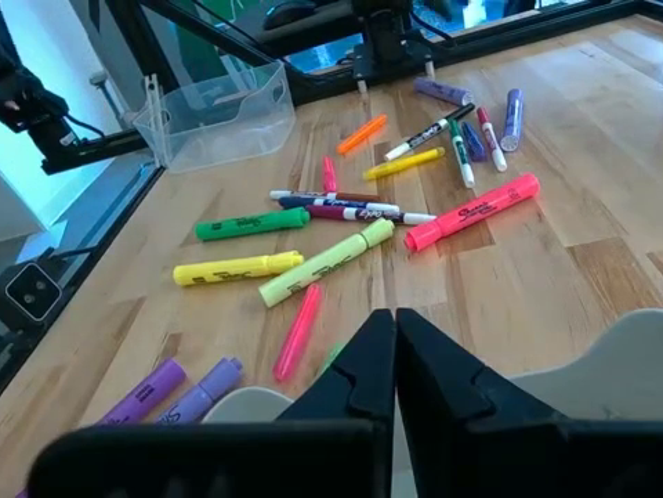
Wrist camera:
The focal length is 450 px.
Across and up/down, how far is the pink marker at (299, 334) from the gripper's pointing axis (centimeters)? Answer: left by 5.0 centimetres, down by 10.8 centimetres
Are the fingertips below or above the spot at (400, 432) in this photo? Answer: above
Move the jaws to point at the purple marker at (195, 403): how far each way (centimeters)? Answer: left by 11.1 centimetres, down by 13.1 centimetres
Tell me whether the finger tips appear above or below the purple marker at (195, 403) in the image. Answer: above
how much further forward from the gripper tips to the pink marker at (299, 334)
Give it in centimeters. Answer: 17.4 centimetres
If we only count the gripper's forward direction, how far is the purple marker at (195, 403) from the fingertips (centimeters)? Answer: 13.0 centimetres
